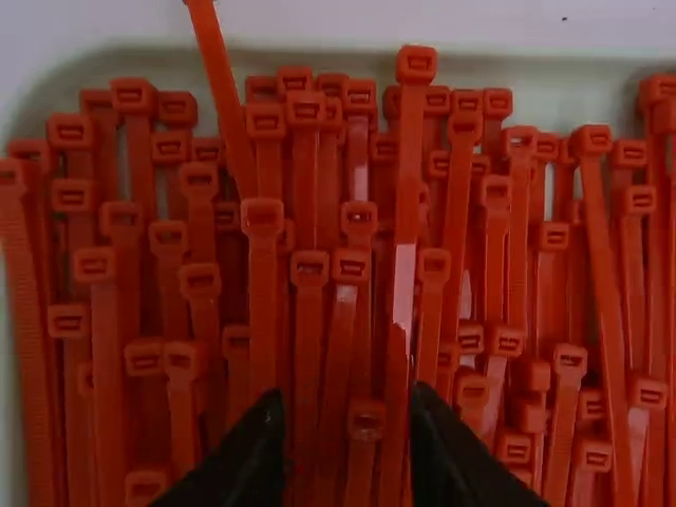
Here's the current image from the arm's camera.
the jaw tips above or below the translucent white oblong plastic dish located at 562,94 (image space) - Below.
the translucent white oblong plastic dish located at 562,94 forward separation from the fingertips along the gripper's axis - 6.0 cm.
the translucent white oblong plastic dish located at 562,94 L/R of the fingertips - Right.
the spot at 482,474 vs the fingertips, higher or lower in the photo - Lower.
